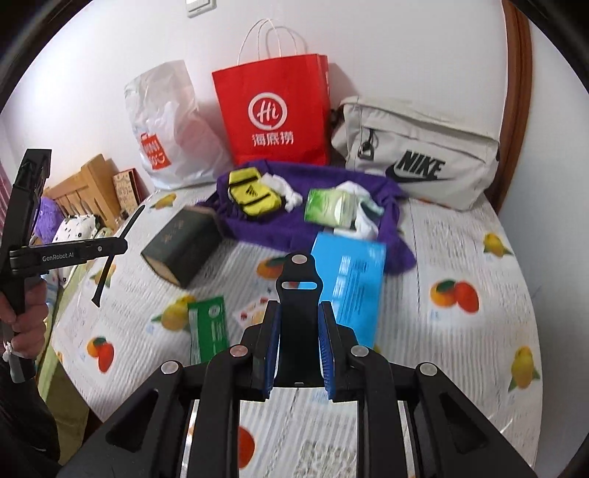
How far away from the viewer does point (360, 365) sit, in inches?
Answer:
Close to 2.7 inches.
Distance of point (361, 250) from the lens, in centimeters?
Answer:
About 25.3 centimeters.
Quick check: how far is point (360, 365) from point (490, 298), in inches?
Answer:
About 12.5 inches.
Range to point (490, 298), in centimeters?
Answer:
The camera is 24.3 centimeters from point (490, 298).
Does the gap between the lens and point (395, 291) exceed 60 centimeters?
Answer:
No
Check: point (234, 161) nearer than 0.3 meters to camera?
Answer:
No
